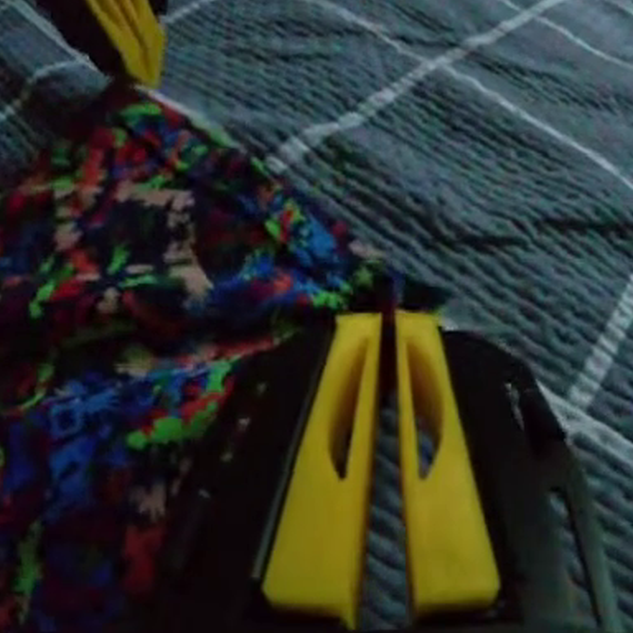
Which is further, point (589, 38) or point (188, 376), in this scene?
point (589, 38)

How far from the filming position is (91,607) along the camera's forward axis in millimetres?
133

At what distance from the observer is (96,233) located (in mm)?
193

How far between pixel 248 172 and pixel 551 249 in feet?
0.487

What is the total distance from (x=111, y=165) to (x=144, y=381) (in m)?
0.115

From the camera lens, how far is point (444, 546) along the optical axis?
6.3 centimetres

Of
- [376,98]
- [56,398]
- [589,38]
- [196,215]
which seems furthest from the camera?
[589,38]

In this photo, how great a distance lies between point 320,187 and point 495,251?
8.9cm

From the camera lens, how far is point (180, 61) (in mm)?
271

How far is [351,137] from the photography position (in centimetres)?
23.6

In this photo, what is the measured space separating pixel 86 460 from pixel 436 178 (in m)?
0.199

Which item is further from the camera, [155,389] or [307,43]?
[307,43]

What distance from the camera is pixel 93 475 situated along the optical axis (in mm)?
150

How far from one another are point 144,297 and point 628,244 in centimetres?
23.4

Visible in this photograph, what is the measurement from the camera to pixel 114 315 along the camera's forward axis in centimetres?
17.2

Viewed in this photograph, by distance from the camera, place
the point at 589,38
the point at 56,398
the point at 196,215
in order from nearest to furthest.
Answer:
the point at 56,398 → the point at 196,215 → the point at 589,38

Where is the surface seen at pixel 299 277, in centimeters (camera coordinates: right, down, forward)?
(-0.7, -1.5, 18.0)

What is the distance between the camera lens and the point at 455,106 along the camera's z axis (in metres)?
0.255

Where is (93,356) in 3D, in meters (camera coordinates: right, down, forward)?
(-0.086, 0.015, 0.170)

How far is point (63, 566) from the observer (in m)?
0.138

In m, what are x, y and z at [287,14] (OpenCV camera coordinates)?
(-0.029, -0.218, 0.300)

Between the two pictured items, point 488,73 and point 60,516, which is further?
point 488,73

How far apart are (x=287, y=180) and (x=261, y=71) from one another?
0.097m
